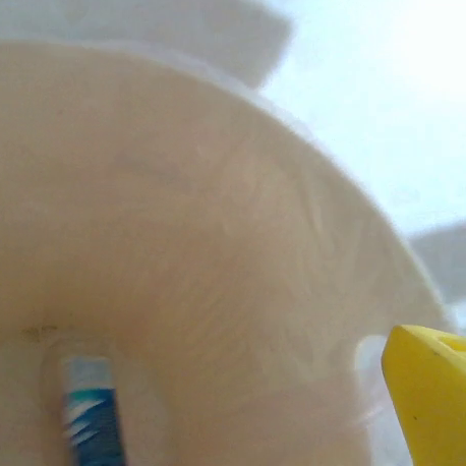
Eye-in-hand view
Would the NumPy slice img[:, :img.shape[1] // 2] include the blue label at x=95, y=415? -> yes
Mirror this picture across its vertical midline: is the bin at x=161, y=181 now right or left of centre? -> right
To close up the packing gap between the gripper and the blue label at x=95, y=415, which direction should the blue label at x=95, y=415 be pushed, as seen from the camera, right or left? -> right
